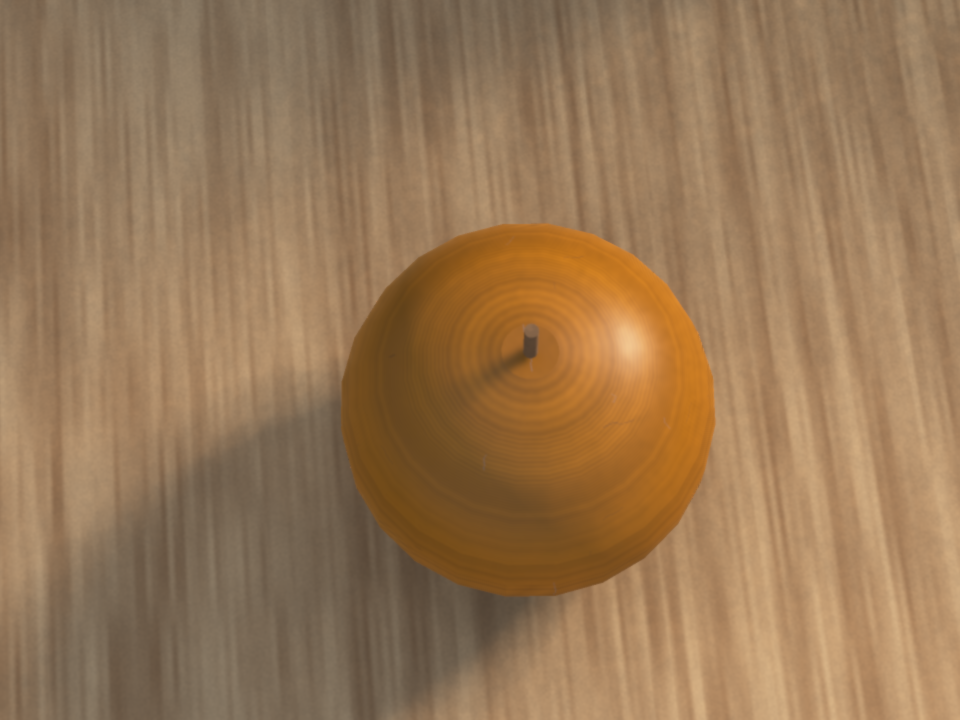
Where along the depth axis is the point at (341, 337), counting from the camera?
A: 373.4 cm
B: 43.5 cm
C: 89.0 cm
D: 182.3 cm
B
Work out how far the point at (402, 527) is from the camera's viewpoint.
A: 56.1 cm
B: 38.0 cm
B
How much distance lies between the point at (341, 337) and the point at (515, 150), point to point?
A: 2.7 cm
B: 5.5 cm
B
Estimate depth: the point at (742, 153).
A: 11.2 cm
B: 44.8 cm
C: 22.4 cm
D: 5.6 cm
B
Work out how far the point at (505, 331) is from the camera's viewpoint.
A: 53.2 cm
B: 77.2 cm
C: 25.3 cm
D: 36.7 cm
D
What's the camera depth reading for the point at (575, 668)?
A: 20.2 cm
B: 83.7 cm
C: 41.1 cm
C
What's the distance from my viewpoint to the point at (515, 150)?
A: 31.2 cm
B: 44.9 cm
B
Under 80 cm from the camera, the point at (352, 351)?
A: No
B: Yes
B
